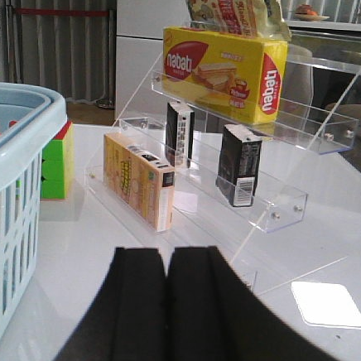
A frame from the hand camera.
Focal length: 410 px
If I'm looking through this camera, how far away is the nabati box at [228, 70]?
475 millimeters.
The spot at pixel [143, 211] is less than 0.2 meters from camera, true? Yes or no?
No.
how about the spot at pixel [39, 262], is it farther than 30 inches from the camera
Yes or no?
No.
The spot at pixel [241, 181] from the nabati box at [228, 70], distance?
142 millimeters.
